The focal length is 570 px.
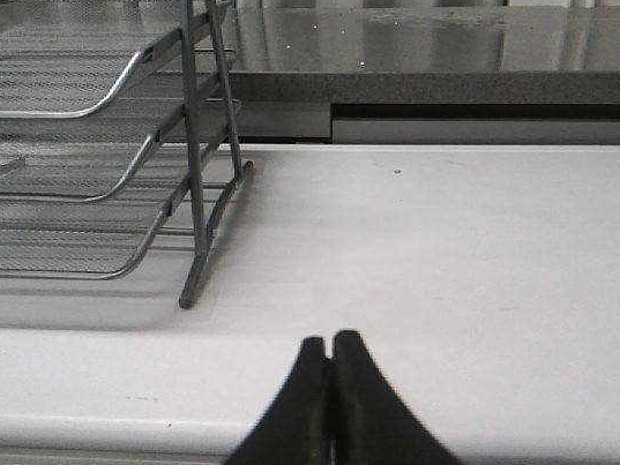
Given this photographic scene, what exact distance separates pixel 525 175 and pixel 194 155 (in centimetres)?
39.4

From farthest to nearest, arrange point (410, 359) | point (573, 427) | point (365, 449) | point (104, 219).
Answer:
point (104, 219) > point (410, 359) > point (573, 427) > point (365, 449)

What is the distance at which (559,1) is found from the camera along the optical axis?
47.83 inches

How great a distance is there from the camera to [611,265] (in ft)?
1.598

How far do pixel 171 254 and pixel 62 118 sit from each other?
19.2cm

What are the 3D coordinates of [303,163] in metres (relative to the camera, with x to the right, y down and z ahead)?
(-0.009, -0.086, 0.707)

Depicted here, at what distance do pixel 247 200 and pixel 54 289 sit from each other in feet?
0.714

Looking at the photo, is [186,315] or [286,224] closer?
[186,315]

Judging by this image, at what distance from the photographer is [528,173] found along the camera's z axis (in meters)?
0.663

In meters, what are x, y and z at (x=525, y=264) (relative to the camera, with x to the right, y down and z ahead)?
(0.187, 0.028, 0.491)

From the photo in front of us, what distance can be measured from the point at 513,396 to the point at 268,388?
155 mm

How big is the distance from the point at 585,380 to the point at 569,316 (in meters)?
0.067

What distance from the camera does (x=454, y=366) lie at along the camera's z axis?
15.11 inches

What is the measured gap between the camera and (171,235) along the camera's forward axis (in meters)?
0.550

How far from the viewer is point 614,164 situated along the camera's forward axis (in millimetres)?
681

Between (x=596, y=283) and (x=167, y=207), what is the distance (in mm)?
348

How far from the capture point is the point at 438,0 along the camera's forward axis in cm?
126.8

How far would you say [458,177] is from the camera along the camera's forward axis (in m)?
0.662

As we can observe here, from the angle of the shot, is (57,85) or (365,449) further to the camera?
(57,85)

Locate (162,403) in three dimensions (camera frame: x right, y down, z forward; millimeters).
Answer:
(-93, 107, 365)

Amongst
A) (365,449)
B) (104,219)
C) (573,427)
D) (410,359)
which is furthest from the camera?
(104,219)

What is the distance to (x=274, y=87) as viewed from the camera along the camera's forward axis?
72.7 cm

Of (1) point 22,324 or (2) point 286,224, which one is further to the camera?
(2) point 286,224
